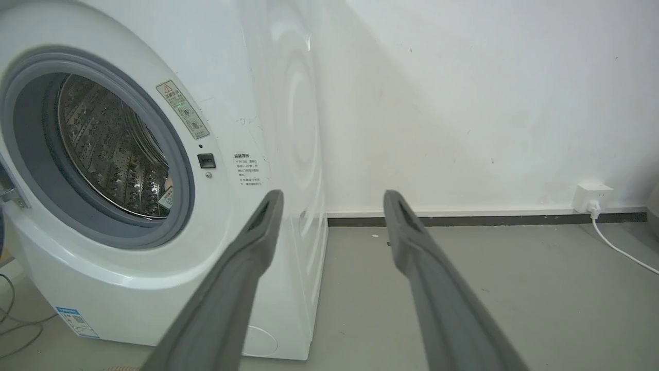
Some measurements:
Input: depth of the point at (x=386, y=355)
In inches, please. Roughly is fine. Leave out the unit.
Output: 22
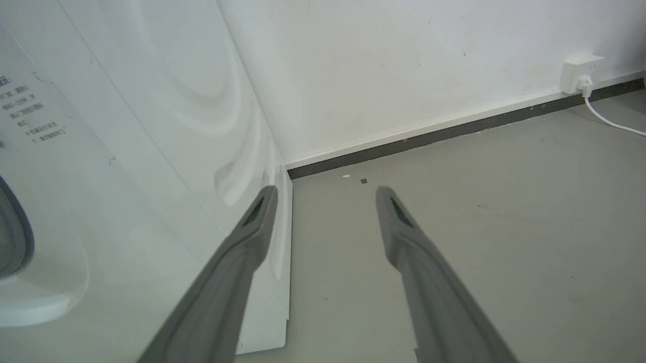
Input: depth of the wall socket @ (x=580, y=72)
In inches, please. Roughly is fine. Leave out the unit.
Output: 26
